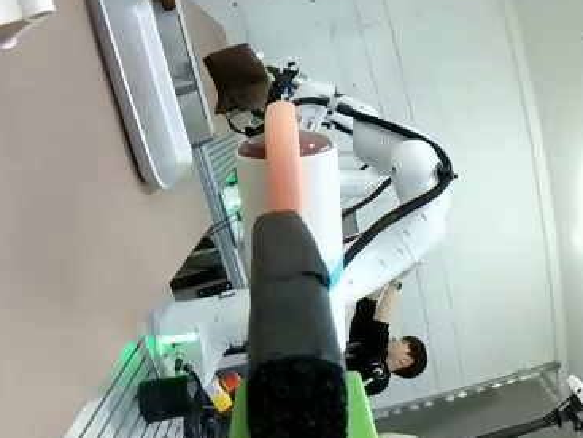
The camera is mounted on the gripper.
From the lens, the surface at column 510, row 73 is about 159 in away.
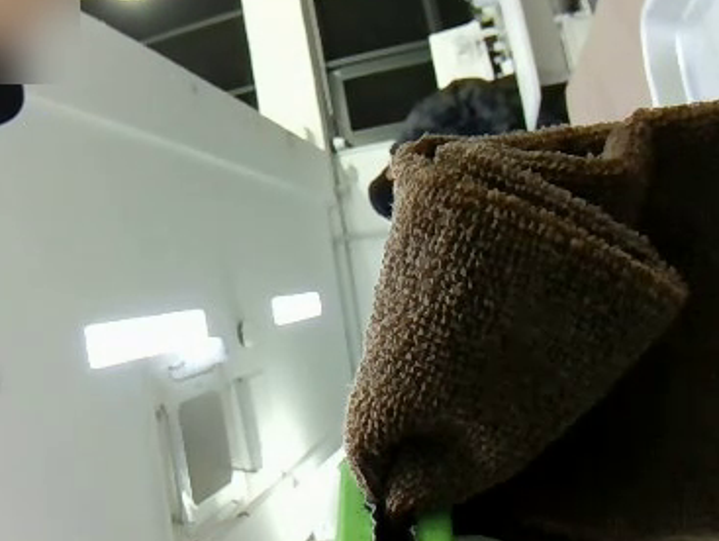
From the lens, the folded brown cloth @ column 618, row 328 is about 4 in away.
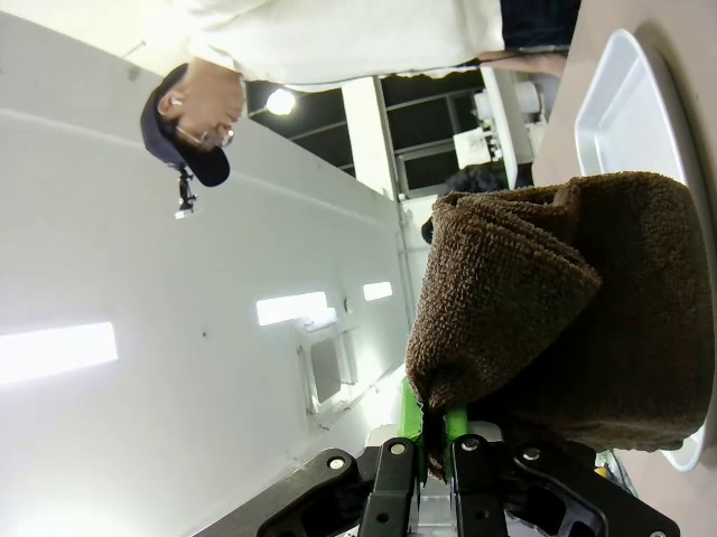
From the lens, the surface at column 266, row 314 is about 111 in away.
